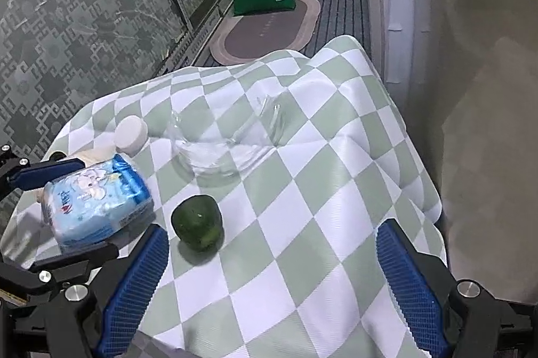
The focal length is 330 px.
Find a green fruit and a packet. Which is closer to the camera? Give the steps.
Green fruit: pixel (198, 222), depth ≈ 16.7 cm
Packet: pixel (97, 204), depth ≈ 18.9 cm
Compare the depths: 16.7 < 18.9
Answer: green fruit
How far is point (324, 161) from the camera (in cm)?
18.7
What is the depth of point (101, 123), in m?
0.282
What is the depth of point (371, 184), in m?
0.179
